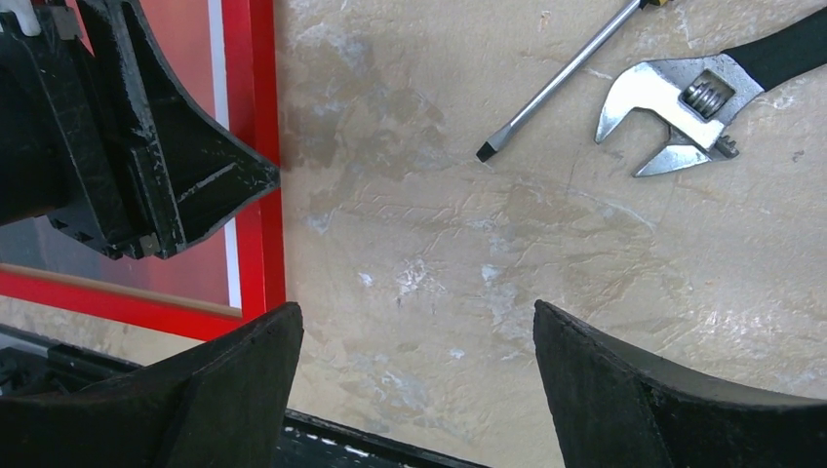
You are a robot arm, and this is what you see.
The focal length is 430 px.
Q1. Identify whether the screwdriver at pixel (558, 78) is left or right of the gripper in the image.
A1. right

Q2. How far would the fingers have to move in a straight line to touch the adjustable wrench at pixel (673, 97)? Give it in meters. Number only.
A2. 0.14

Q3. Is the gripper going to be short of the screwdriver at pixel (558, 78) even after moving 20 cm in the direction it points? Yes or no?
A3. no

